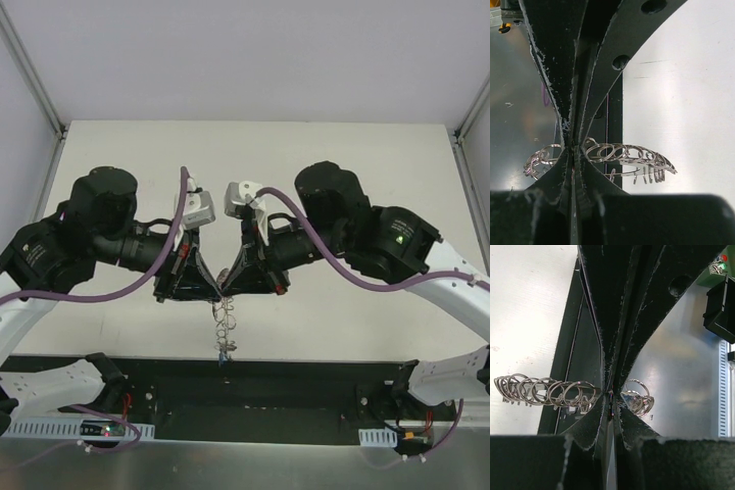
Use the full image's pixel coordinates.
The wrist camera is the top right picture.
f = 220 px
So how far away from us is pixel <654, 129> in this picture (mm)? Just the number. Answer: 503
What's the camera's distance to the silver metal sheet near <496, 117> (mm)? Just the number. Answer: 573
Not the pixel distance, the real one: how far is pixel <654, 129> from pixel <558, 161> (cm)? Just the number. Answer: 41.0
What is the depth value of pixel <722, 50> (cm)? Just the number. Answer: 54.2
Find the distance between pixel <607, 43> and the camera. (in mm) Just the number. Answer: 94
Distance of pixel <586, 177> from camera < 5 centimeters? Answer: no
